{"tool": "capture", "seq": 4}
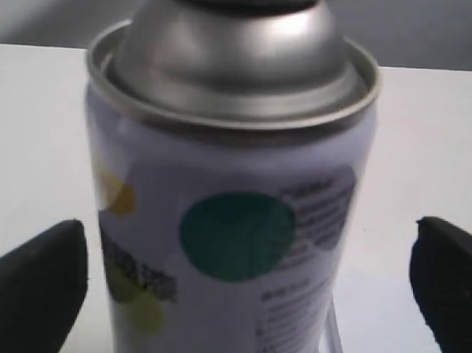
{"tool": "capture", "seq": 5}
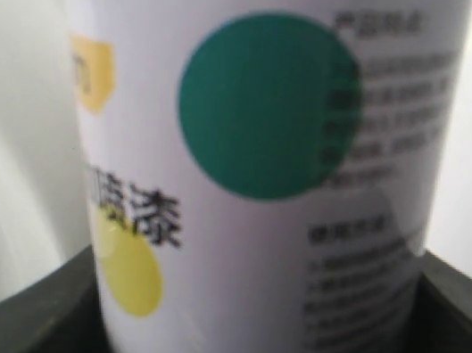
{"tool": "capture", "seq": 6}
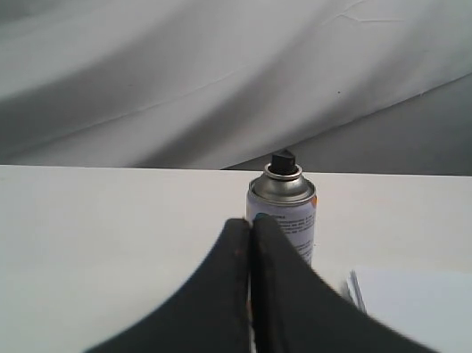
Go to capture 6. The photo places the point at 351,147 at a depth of thirty-eight inches.
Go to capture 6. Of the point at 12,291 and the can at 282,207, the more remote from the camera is the point at 12,291.
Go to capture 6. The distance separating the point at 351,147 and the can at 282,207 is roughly twenty-six inches.
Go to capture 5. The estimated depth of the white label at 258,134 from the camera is two inches.
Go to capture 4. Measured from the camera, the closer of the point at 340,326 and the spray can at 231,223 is the spray can at 231,223.
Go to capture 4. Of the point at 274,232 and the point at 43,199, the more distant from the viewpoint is the point at 43,199.
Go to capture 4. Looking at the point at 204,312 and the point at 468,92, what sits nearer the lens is the point at 204,312.
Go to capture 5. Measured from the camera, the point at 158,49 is two inches away.
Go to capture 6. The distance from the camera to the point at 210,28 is thirty-three inches.
